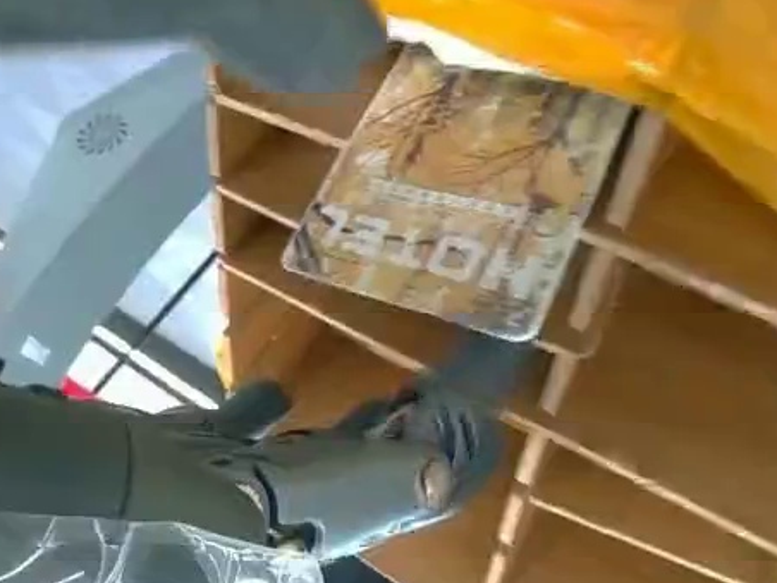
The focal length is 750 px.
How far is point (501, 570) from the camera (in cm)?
21.1
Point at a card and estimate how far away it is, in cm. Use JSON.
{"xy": [459, 190], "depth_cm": 15.0}
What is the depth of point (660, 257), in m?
0.137
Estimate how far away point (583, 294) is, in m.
0.156
